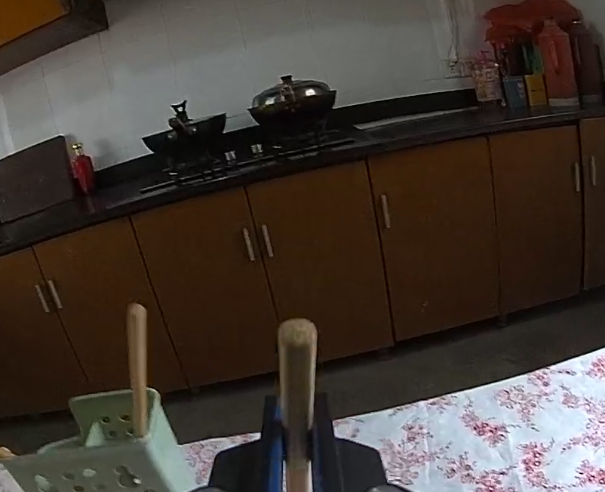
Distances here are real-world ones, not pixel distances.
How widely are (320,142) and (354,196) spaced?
264 millimetres

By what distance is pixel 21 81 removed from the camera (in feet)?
5.70

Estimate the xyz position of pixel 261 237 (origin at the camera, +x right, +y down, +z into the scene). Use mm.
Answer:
(-127, -28, 1439)

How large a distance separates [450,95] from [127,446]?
195.3cm

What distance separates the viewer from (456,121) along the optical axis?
1.55 meters

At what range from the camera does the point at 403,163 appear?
4.608 feet

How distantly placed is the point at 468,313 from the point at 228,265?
855 mm

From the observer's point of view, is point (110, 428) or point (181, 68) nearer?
point (110, 428)

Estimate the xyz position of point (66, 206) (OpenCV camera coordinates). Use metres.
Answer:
(-0.941, -0.178, 1.684)

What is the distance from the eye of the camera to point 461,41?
1.83 meters

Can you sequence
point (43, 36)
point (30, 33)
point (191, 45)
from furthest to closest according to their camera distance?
point (191, 45), point (43, 36), point (30, 33)

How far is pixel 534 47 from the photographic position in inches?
64.10

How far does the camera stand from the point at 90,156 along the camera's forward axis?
1858 millimetres

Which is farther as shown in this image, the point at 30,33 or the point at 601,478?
the point at 30,33

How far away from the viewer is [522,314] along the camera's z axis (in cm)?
168.5

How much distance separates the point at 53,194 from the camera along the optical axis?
1.81 m

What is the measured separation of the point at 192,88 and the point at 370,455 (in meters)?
1.92

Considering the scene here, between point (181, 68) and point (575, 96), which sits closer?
point (575, 96)

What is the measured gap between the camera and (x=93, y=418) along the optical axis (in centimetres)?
32.2

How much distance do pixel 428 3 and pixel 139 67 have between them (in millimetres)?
1259

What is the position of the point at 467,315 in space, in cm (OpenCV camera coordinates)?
(59.6, 24.2, 158.8)

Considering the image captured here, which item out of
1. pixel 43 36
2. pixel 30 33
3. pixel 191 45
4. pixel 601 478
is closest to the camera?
pixel 601 478

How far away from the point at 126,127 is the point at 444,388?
160.8cm
